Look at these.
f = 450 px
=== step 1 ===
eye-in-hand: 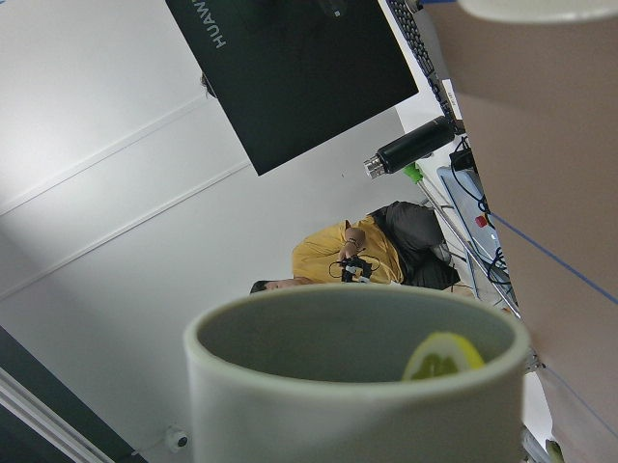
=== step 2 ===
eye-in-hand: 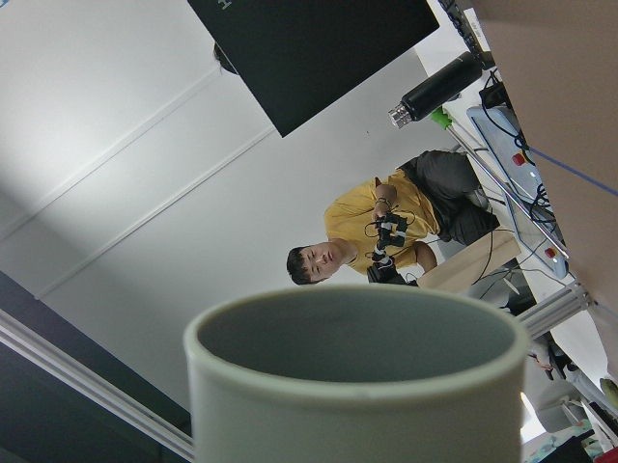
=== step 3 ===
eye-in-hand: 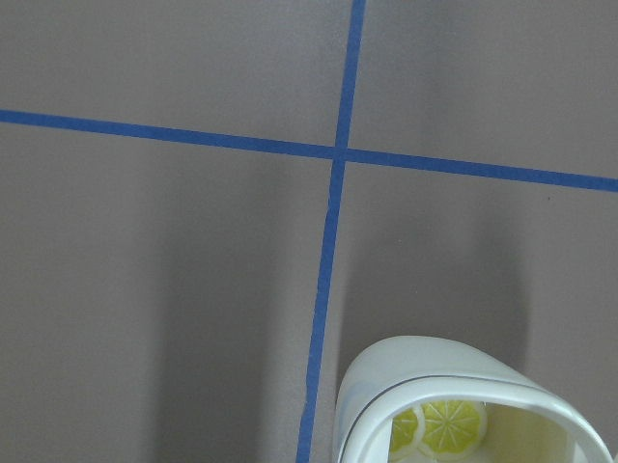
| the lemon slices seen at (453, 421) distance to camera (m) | 0.3 |
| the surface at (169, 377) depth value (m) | 0.4 |
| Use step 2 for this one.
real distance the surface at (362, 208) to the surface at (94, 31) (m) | 1.7 |
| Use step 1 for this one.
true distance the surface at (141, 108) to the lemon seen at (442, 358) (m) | 2.6 |
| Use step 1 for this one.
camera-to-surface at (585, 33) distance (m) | 0.4 |
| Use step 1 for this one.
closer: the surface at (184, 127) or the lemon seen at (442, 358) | lemon seen at (442, 358) |
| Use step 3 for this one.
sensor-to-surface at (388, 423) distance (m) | 0.2 |
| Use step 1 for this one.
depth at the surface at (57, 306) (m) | 2.8 |
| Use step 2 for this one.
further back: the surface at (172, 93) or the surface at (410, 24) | surface at (172, 93) |
